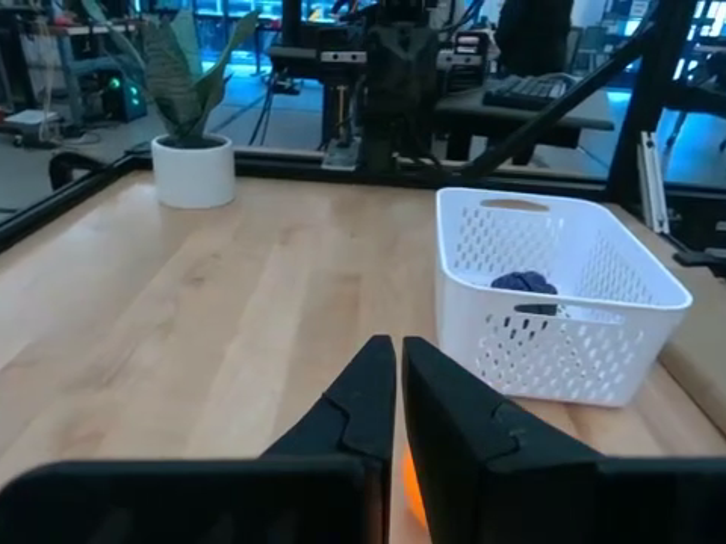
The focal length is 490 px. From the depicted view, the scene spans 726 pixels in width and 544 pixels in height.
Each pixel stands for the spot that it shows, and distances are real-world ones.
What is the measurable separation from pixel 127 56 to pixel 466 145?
73.7 centimetres

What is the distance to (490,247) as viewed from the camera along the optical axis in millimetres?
469

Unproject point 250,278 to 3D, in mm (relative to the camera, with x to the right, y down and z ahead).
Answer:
(-105, 6, 454)

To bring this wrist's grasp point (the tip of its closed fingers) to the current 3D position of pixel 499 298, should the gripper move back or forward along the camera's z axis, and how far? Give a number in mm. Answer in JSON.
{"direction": "forward", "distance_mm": 178}

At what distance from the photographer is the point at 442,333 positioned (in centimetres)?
33.4

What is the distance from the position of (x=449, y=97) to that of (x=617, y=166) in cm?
48.6

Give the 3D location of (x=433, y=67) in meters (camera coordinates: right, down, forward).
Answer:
(0.075, -0.220, 0.528)

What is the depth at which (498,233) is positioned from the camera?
46.4 centimetres

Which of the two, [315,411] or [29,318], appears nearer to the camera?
[315,411]

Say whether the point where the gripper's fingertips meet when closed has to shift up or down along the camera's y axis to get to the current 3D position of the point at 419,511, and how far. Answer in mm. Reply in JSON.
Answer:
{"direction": "down", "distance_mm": 101}

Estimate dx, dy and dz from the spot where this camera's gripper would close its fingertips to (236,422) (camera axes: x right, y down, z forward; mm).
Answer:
(-86, 72, 186)

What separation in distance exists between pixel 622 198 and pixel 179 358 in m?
0.653

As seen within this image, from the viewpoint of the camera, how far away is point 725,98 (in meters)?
0.819

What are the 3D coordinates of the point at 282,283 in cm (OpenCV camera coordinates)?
(-7.5, 1.1, 45.3)

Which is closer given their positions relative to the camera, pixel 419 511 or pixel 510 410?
pixel 510 410

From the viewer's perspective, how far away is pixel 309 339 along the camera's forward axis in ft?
1.240

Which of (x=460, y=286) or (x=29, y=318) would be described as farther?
(x=29, y=318)

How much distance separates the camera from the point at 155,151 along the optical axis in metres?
0.581

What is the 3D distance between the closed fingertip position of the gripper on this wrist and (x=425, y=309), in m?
0.323

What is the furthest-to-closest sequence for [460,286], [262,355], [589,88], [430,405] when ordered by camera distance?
1. [589,88]
2. [262,355]
3. [460,286]
4. [430,405]

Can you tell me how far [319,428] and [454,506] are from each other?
0.078 feet

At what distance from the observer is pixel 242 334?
37.6cm

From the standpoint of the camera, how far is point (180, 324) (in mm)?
382

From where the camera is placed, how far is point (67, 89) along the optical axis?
11.500 feet

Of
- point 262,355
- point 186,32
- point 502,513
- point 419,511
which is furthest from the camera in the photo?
point 186,32

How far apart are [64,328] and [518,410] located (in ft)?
1.271

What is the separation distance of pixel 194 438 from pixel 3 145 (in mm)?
4228
